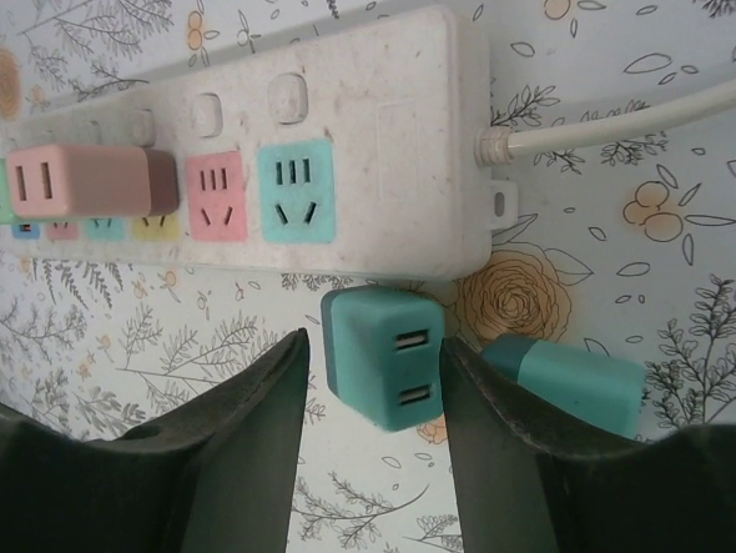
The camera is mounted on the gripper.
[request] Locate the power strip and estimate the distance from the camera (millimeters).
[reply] (x=352, y=122), 153 mm
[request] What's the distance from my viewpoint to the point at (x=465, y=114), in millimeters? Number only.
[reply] 141
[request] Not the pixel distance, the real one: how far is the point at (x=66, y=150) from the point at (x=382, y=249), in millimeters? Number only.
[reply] 113
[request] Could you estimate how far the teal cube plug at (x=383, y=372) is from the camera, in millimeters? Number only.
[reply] 153
